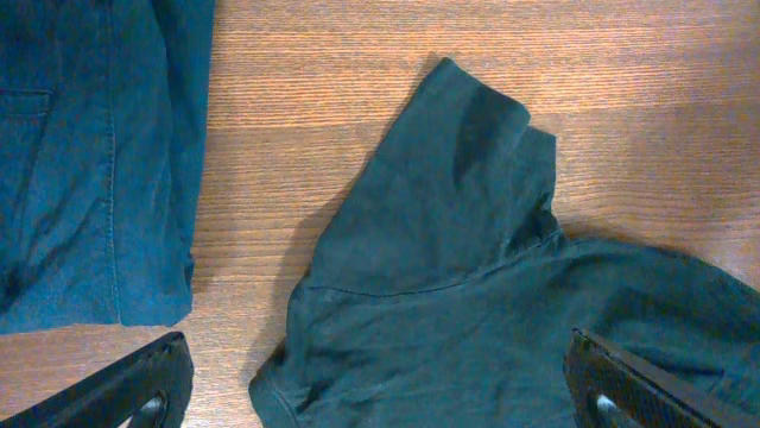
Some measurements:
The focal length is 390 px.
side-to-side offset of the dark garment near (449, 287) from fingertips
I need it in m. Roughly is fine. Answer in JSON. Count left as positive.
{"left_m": -0.05}

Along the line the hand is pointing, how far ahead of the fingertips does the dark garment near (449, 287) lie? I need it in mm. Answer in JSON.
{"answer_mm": 151}

